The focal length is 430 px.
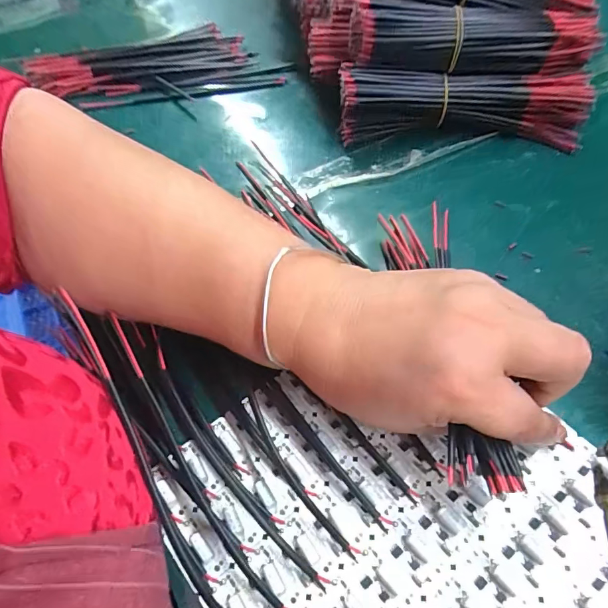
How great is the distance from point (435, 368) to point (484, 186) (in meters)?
0.227

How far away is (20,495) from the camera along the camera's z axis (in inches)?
5.77

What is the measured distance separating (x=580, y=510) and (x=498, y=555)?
0.047 m

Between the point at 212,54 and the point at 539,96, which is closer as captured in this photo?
the point at 539,96

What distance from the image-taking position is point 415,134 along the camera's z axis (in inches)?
14.76

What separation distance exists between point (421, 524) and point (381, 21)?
35.0cm

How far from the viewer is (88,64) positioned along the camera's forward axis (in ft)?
1.590

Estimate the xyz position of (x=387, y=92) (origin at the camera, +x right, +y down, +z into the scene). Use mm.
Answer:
(69, -159, 356)

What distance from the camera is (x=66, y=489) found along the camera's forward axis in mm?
157

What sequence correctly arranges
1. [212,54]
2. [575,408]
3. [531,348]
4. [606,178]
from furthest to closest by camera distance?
[212,54] → [606,178] → [575,408] → [531,348]

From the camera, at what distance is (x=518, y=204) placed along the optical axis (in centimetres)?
31.8

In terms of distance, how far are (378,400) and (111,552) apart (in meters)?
0.119

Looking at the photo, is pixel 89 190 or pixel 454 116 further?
pixel 454 116

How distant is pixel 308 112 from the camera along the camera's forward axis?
1.389ft

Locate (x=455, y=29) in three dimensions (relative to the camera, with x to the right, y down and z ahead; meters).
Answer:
(0.114, -0.196, 0.339)

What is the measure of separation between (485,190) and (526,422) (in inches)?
8.57

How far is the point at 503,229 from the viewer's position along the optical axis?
0.304 meters

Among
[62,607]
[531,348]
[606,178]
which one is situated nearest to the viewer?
[62,607]

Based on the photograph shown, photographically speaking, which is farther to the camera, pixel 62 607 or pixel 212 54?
pixel 212 54

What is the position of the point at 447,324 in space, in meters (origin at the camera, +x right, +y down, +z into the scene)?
(0.058, 0.009, 0.165)

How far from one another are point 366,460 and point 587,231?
0.766 feet

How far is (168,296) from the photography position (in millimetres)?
236

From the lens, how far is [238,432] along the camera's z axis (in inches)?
9.30
